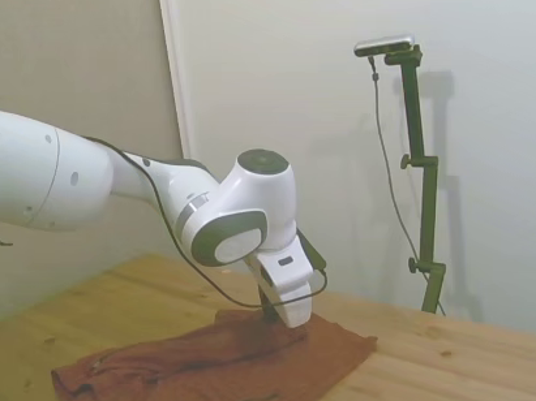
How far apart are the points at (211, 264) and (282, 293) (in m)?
0.124
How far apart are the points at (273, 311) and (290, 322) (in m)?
0.116
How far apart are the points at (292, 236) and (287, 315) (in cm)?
11.5
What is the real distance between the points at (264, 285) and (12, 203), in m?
0.448
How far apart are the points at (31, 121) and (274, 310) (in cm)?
52.6
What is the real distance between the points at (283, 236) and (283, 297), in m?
0.087
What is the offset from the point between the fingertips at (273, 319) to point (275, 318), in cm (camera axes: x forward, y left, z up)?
-1.6, -0.3, 0.6
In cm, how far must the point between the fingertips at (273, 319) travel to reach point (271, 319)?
2.0
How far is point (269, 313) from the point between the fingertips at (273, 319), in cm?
4.2
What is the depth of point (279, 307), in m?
0.774
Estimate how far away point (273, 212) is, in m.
0.689
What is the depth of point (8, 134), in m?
0.467
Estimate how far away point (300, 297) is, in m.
0.734
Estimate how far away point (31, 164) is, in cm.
47.4
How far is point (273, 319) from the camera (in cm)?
88.5
